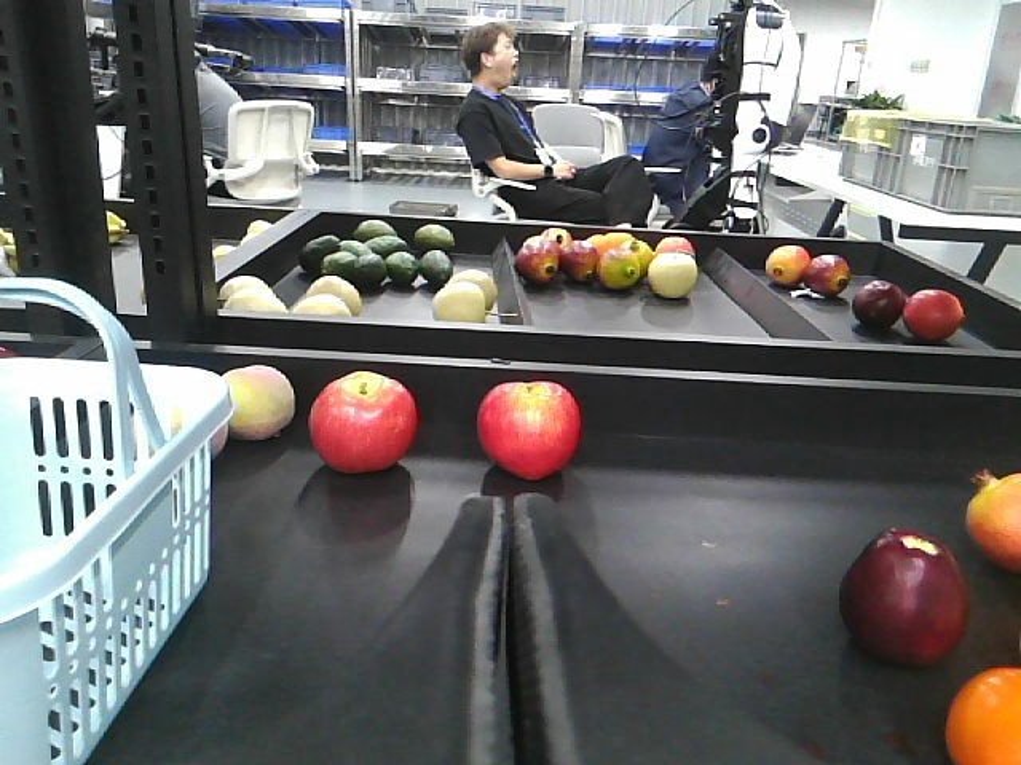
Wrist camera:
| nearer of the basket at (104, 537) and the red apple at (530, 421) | basket |
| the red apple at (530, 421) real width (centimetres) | 9.5 |
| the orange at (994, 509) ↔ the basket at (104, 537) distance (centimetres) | 62.2 |
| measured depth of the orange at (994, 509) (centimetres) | 62.1 |
